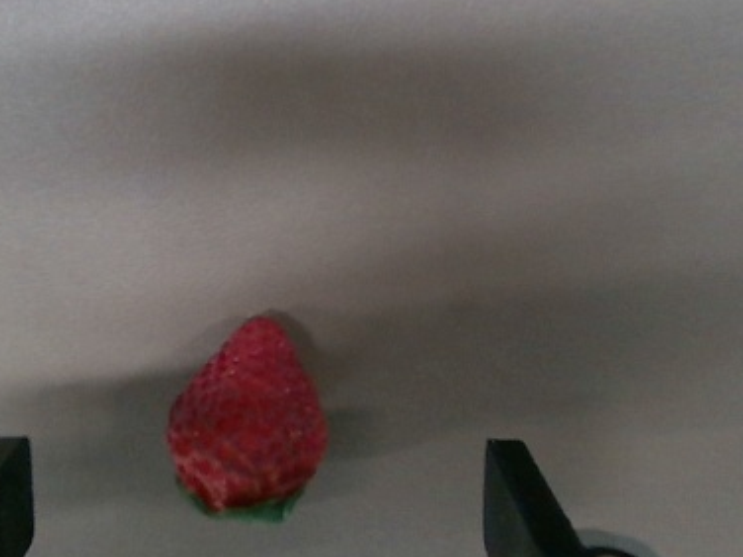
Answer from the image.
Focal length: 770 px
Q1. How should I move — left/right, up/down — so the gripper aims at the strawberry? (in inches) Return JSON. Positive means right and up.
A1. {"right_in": -0.1, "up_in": 0.5}

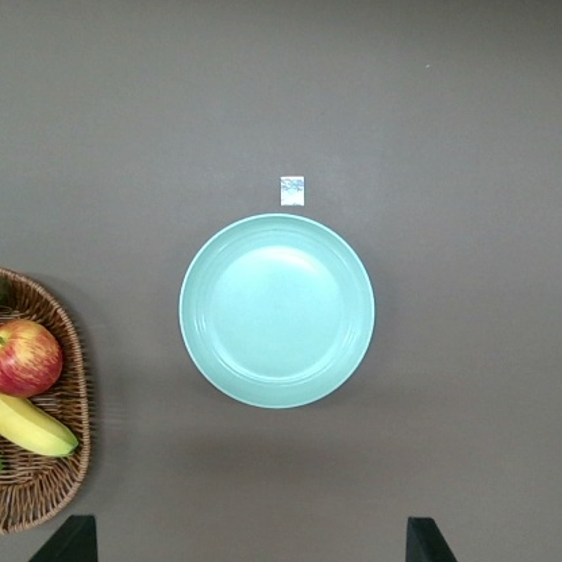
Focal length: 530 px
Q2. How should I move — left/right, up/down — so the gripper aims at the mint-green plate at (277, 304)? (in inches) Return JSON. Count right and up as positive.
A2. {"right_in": 0.0, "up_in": 2.2}

